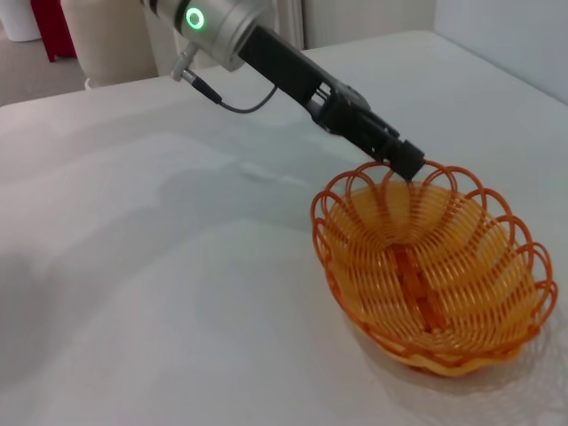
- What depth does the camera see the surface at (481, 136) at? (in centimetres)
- 49.7 centimetres.
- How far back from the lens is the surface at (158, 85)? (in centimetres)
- 67.0 centimetres.
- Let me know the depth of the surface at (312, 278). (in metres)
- 0.360 metres.
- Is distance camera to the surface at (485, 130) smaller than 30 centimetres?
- No.
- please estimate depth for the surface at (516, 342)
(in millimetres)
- 267 millimetres.
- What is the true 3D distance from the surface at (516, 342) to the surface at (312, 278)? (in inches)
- 5.3 inches.
